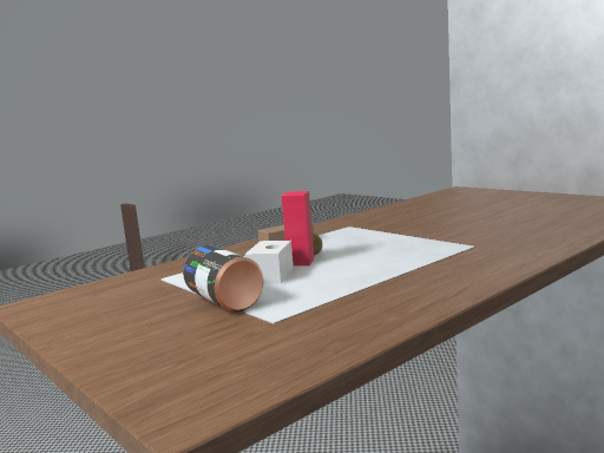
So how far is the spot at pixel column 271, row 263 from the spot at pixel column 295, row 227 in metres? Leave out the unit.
0.101
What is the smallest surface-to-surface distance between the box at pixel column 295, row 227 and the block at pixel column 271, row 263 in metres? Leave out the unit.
0.014
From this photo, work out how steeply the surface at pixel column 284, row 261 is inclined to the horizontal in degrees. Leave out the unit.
90
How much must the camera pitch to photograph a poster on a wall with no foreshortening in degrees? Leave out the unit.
12
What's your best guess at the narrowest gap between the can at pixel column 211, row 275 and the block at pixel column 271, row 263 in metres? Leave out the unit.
0.028
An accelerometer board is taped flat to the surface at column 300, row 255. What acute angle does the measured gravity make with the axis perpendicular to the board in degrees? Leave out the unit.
90
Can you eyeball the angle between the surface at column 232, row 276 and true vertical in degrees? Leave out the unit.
0
